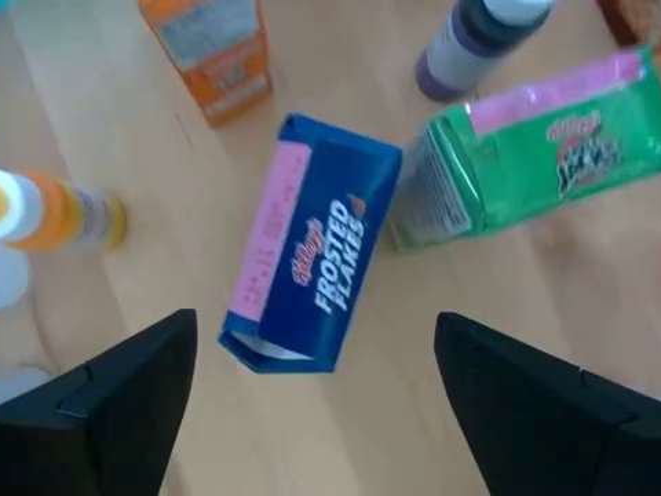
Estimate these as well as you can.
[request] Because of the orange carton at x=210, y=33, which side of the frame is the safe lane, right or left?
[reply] right
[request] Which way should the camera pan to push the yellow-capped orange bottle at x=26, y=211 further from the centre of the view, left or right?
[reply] right
